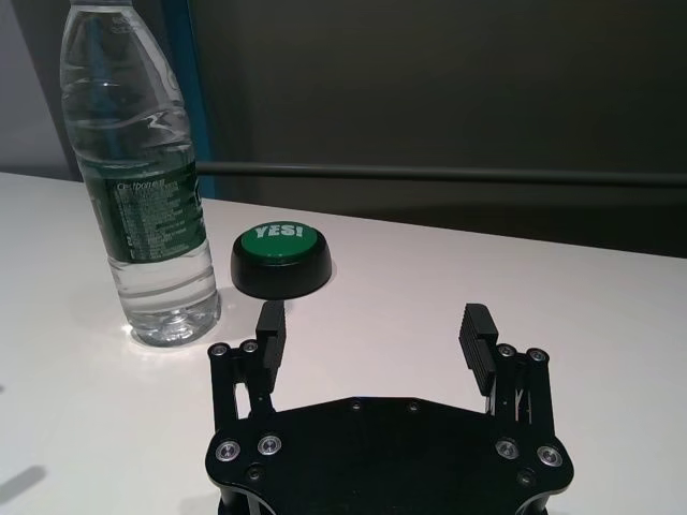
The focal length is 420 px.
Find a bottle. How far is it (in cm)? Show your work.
Location: (122, 102)
Endpoints: (85, 183), (193, 154)
Apparent size = √((193 - 85)² + (183 - 154)²) = 112 px
Physical size ≈ 6.1 cm
Depth = focal length · physical size / apparent size = 420 · 6.1 / 112 = 22.9 cm
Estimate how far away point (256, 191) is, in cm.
100.9
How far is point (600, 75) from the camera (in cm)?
75.5
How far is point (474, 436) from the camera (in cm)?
10.6
